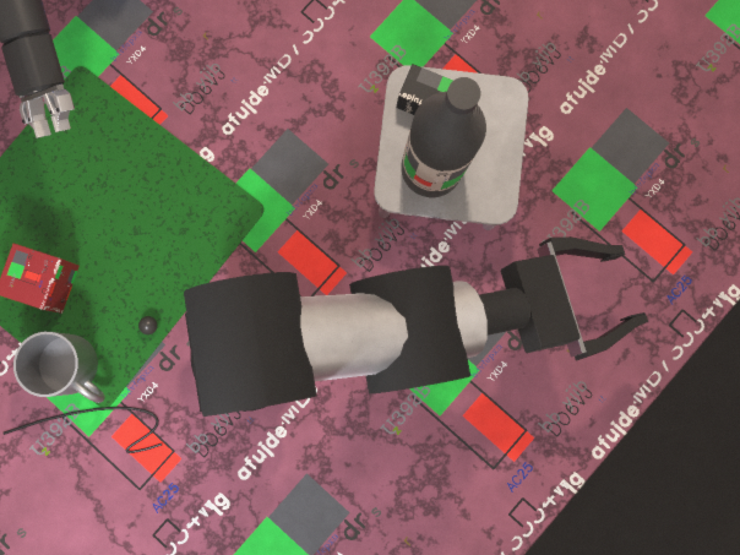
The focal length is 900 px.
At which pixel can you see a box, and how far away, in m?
(37, 278), 1.111 m

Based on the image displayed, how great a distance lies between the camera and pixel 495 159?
110.9 centimetres

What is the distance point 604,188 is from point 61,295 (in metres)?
0.738

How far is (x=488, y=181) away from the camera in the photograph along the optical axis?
110.6 centimetres

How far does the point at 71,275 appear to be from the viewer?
117.2cm

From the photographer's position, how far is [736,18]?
49.30 inches

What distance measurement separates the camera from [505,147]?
1.110m

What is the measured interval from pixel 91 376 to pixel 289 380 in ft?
1.528

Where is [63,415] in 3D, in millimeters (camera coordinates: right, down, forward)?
(-405, 183, 1169)

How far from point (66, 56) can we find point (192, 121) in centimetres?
20.0

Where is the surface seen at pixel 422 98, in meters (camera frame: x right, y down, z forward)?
(0.062, -0.212, 1.062)

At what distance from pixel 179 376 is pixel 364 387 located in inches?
9.68

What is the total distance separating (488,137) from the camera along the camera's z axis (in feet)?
3.645

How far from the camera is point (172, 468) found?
3.840 feet

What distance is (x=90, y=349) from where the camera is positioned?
1.160m
